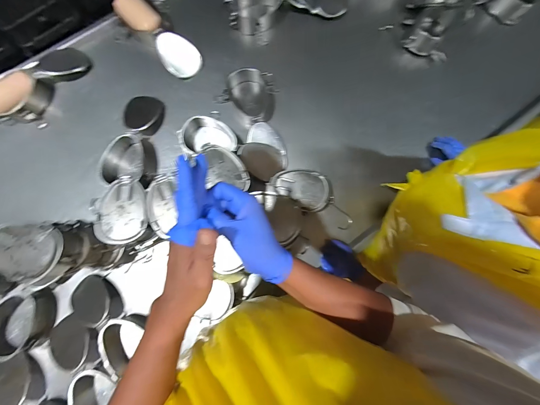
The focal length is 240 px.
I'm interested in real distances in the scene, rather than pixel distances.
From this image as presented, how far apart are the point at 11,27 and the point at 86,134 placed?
77.8 centimetres

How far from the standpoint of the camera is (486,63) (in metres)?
0.729

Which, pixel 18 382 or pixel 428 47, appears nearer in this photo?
pixel 18 382

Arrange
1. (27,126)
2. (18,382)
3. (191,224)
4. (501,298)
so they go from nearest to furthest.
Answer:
(191,224), (501,298), (18,382), (27,126)

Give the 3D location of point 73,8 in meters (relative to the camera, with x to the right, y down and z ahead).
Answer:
(-1.005, -0.990, 1.211)

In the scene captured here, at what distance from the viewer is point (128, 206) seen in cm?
59.4

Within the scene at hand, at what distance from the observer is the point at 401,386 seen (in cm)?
20.1

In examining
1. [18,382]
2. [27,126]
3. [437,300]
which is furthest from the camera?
[27,126]

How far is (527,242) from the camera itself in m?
0.313

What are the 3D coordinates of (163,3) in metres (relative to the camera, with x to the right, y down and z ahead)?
(-0.352, -0.659, 0.785)

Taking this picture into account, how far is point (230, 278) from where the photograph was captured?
0.630 metres

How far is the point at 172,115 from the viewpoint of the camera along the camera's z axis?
0.779m

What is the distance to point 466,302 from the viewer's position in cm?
36.0

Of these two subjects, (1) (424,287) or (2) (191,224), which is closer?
(2) (191,224)

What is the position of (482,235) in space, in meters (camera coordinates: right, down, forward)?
(0.315, 0.048, 0.351)

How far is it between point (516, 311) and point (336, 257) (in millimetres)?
383

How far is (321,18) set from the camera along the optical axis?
0.850m

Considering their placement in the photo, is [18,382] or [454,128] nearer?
[18,382]

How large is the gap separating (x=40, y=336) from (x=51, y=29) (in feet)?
4.594

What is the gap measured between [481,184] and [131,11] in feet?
3.321

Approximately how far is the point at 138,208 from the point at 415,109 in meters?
0.979

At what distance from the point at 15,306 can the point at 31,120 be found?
1.836 feet

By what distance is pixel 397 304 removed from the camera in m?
0.357
